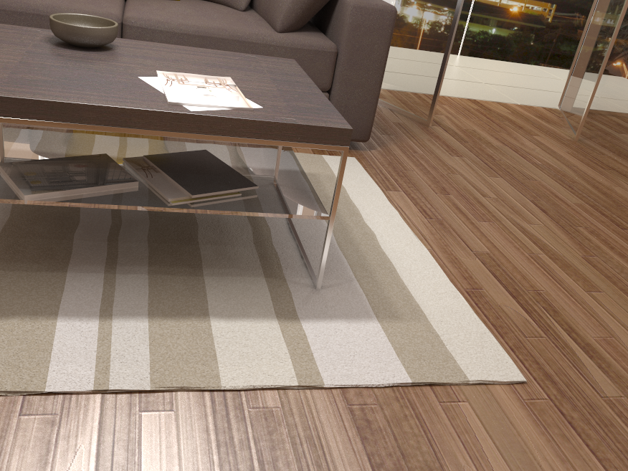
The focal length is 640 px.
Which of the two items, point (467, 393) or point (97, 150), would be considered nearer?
point (467, 393)

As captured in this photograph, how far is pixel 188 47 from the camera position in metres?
2.44

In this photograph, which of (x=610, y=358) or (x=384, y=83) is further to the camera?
(x=384, y=83)

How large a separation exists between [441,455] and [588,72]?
3867mm

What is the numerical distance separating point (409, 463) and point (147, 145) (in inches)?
55.5

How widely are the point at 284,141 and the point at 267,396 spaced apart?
0.71 m

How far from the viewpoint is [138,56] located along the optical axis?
218cm

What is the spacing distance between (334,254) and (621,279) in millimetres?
1194

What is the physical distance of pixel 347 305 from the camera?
203cm

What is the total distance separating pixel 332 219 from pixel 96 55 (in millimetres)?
954

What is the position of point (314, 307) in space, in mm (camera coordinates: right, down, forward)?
(1, 225, 1989)

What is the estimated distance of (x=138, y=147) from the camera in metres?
2.23

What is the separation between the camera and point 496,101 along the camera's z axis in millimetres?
5173

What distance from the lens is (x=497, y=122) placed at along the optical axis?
4.56m

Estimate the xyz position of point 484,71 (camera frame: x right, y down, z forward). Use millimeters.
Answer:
(1683, -1622, 6328)

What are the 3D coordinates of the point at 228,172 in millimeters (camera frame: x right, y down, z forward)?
(-283, -208, 2106)

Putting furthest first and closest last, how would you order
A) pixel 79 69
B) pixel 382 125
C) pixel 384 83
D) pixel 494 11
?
1. pixel 494 11
2. pixel 384 83
3. pixel 382 125
4. pixel 79 69

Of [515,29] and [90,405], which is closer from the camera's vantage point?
[90,405]

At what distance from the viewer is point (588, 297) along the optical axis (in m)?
2.37

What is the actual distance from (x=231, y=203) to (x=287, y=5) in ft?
4.93

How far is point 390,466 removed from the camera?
1456 millimetres

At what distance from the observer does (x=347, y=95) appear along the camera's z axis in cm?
327

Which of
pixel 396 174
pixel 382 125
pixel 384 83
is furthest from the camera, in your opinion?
pixel 384 83
